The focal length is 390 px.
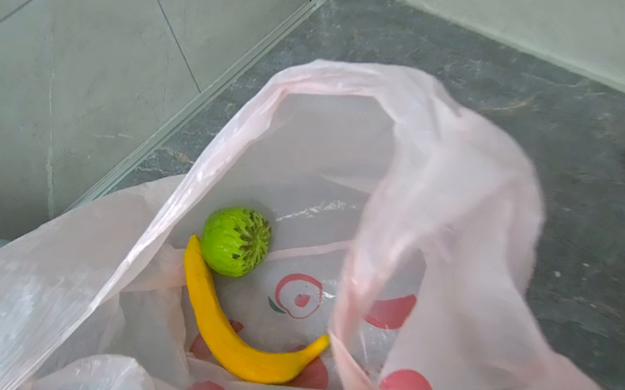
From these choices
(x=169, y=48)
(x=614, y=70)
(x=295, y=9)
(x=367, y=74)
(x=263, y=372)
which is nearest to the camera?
(x=367, y=74)

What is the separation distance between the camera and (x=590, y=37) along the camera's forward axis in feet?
1.598

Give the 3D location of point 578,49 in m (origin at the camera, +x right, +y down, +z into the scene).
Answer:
(0.315, -0.156, 0.502)

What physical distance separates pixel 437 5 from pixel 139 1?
16.04 inches

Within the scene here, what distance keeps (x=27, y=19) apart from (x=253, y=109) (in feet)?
1.508

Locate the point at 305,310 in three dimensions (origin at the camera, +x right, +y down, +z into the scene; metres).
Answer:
(-0.008, 0.113, 0.381)

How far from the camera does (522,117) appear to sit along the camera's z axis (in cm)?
46.8

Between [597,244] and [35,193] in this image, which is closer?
[597,244]

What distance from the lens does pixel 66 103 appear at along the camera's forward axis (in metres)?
0.513

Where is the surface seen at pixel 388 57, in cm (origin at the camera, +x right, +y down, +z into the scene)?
(10.2, -17.1, 56.0)

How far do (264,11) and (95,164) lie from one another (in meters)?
0.357

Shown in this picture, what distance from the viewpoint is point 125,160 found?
0.608 meters

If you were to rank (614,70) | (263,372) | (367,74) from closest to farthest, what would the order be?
1. (367,74)
2. (263,372)
3. (614,70)

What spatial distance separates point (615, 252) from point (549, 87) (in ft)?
0.664

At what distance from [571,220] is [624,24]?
21.7 centimetres

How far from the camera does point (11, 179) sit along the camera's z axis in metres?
0.501

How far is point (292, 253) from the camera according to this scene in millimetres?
420

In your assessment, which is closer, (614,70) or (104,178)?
(614,70)

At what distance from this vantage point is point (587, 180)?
41.2 cm

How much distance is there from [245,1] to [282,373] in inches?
21.24

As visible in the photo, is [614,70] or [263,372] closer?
[263,372]

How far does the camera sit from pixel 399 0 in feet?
2.039

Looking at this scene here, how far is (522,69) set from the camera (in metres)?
0.508
